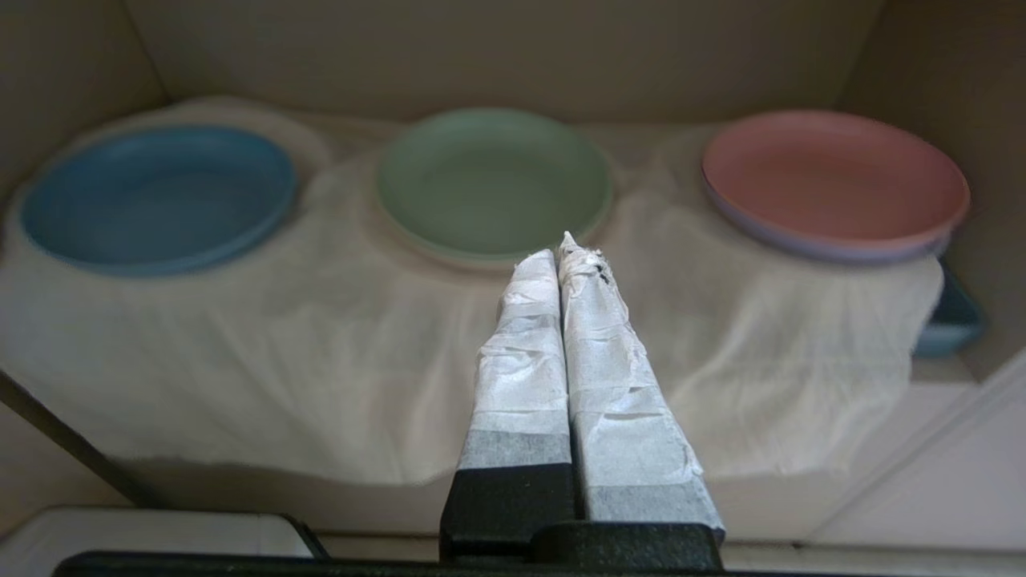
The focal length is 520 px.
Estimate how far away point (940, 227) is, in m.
0.369
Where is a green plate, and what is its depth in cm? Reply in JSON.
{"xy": [492, 180], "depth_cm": 45.7}
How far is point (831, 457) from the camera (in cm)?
45.1
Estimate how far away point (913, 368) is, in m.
0.417
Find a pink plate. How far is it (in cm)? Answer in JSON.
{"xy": [833, 180], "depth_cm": 44.9}
